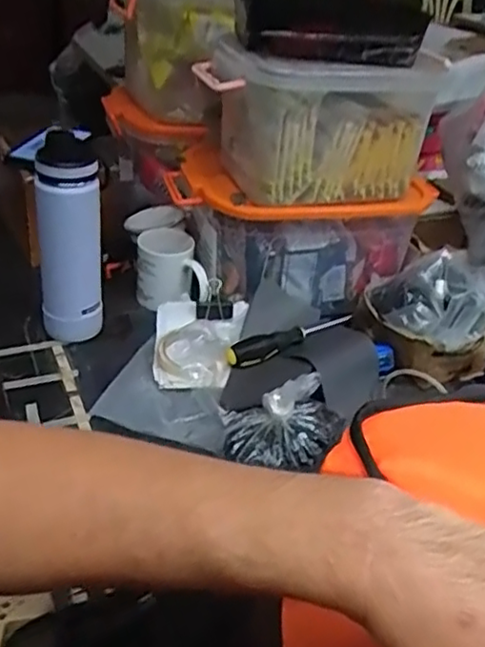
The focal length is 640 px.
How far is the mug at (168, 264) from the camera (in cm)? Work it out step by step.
Opposite edges: (155, 228), (155, 312)
Actual size ≈ 11.8 cm
Apparent size = 312 − 228 = 84 px
Depth = focal length × actual size ÷ apparent size = 640 × 11.8 ÷ 84 = 89.9 cm
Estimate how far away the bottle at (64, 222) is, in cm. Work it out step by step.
Opposite edges: (66, 129), (70, 343)
Actual size ≈ 26.4 cm
Apparent size = √((70 − 66)² + (343 − 129)²) = 214 px
Depth = focal length × actual size ÷ apparent size = 640 × 26.4 ÷ 214 = 79.0 cm
